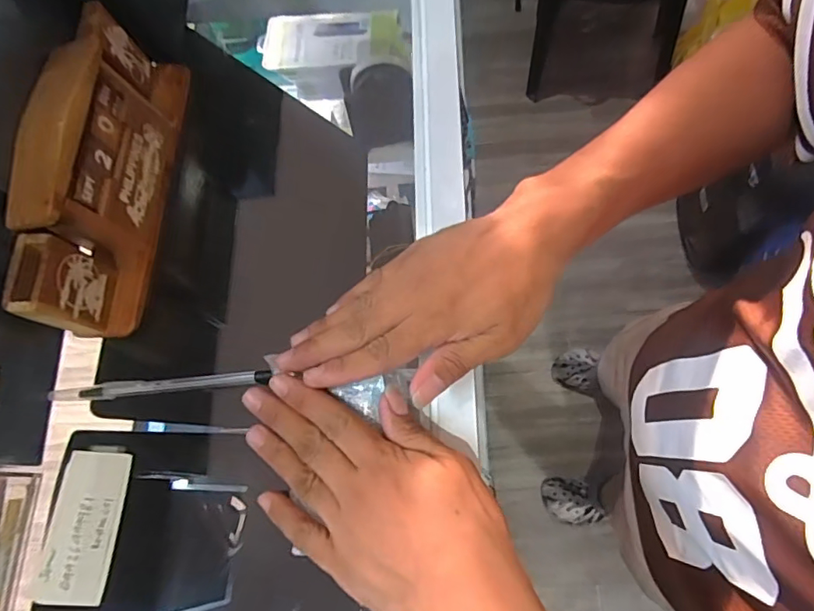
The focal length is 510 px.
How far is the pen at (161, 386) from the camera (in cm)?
34.4
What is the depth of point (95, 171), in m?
0.34
